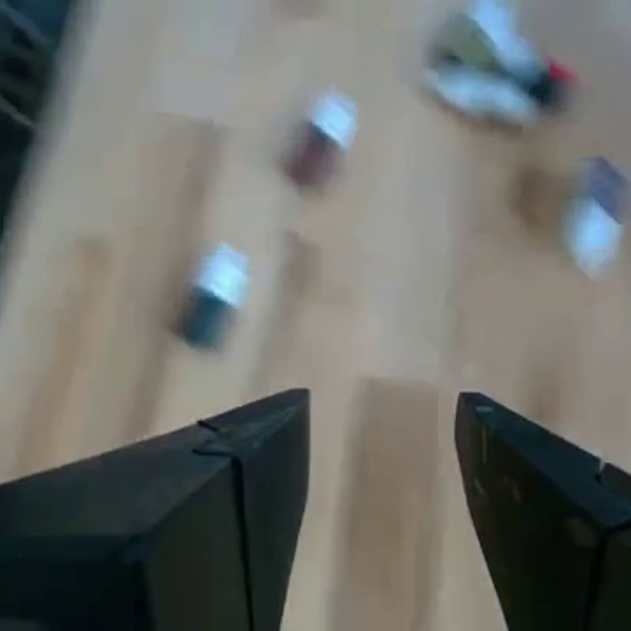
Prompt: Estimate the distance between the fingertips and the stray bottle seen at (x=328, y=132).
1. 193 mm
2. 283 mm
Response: 1. 193 mm

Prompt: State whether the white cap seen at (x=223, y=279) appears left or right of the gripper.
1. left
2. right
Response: 1. left

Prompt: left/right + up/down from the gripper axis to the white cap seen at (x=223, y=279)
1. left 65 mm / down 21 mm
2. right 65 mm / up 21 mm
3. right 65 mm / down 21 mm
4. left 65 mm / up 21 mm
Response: 1. left 65 mm / down 21 mm

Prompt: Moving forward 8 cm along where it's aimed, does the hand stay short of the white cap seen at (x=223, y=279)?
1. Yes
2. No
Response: 1. Yes

